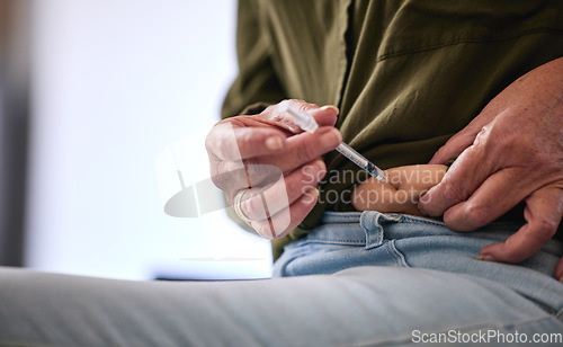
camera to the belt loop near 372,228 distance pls Around 71.7 centimetres.
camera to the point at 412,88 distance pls Around 75.4 centimetres.
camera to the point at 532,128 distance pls Around 67.6 centimetres.
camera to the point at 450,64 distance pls Around 75.1 centimetres.
